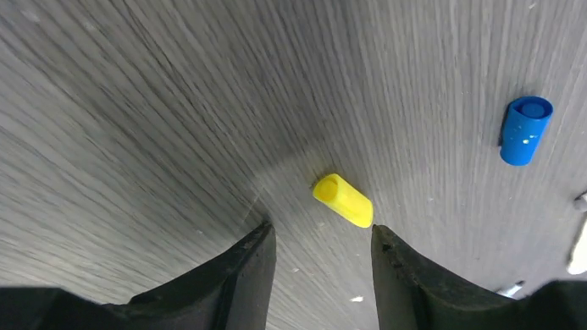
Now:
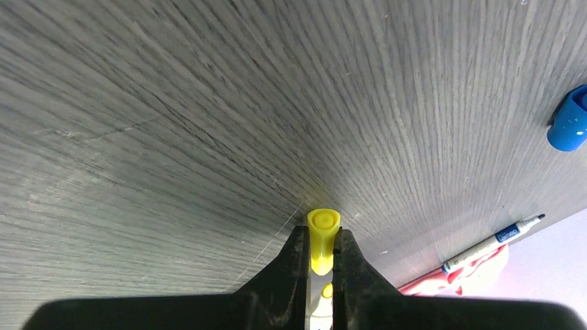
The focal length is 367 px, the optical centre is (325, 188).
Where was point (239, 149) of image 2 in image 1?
[196, 86]
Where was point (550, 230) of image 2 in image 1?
hidden
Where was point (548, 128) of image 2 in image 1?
[499, 147]
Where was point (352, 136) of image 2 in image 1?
[307, 102]
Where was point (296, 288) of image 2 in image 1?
on the gripper
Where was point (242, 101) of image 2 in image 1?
[199, 23]
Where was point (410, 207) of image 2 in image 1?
hidden
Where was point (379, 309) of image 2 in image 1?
on the gripper
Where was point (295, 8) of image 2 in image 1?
out of view
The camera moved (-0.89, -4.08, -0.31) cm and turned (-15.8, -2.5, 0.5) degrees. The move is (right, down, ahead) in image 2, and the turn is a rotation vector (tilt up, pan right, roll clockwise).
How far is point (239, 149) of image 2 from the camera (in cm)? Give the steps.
Match in image 1: (196, 86)
Lens distortion: small
With the camera's turn undone = (196, 86) rotated by (15.8, 2.5, -0.5) degrees = (197, -31)
Shift in y = -31 - 149 = -180 px
Pixels from centre = -31 - 188 = -219 px
Depth = (focal length * move down - pixels from centre * move ahead) / shift = (367 * (-4.08) - (-219) * (-0.31)) / (-180) = (-1497.36 - 67.89) / (-180) = -1565.25 / (-180) = 8.7 cm
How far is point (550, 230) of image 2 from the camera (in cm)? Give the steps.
Match in image 1: hidden, so can't triangulate
Estimated depth: about 71.7 cm
